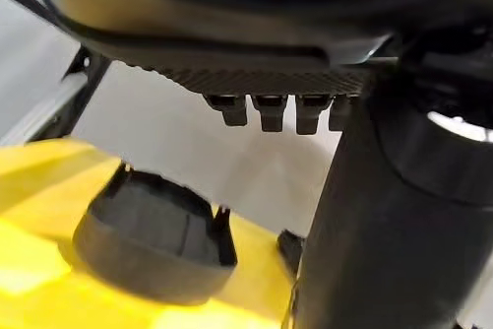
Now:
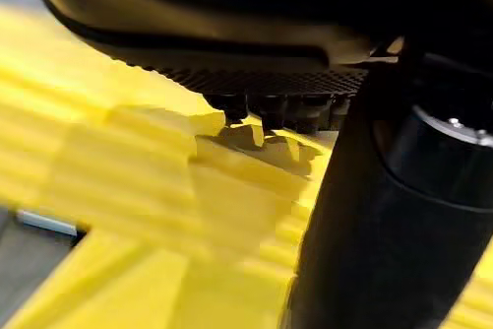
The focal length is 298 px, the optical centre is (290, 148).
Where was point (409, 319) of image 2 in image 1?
on the gripper
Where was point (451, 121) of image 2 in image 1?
moved
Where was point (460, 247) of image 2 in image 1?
on the gripper
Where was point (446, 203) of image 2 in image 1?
on the gripper
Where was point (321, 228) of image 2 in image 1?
on the gripper
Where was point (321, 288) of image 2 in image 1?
on the gripper
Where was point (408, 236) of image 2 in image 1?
on the gripper
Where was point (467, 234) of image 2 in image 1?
on the gripper
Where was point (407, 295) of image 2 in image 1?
on the gripper
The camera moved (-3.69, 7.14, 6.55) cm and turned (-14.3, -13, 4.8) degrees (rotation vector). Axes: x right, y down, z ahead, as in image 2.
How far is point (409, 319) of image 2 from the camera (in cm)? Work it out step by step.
In image 1: it moves with the camera, so can't triangulate
Estimated depth ≈ 7.2 cm
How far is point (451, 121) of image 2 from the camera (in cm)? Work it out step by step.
In image 1: it moved, so can't triangulate
Estimated depth ≈ 5.8 cm
